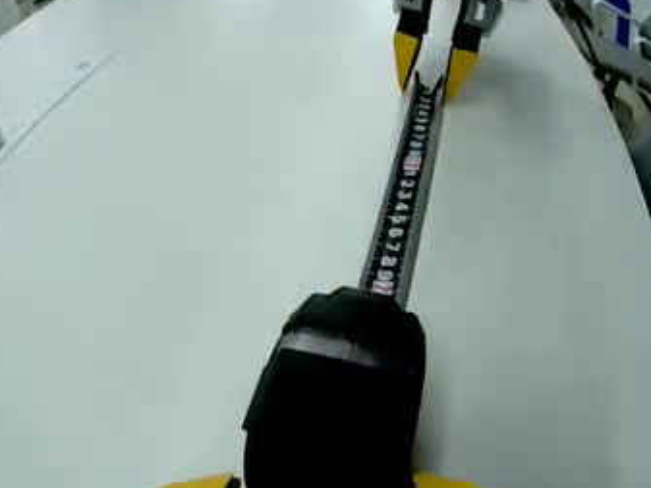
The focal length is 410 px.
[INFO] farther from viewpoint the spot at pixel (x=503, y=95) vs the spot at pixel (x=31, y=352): The spot at pixel (x=503, y=95)
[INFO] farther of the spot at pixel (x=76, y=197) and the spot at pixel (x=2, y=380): The spot at pixel (x=76, y=197)
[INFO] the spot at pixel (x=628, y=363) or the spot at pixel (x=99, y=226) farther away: The spot at pixel (x=99, y=226)
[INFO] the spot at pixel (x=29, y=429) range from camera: 164 mm
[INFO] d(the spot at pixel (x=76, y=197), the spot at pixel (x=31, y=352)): 128 mm
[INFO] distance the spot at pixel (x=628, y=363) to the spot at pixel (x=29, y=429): 344 mm
